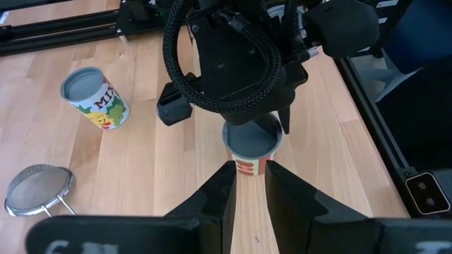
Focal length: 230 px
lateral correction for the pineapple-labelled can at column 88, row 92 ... left
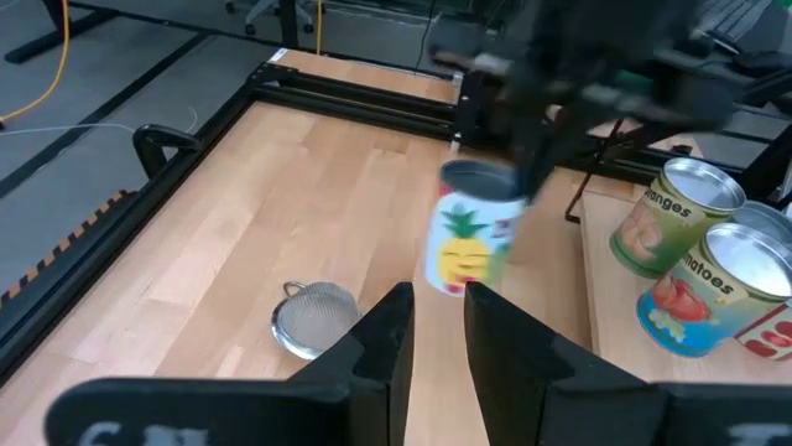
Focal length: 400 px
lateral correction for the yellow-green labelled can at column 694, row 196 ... right
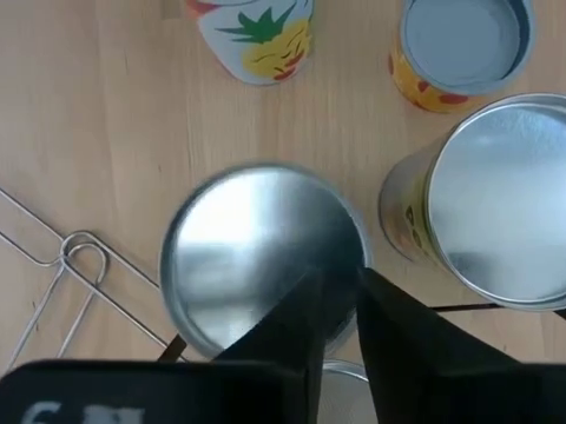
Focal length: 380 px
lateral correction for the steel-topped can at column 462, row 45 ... right
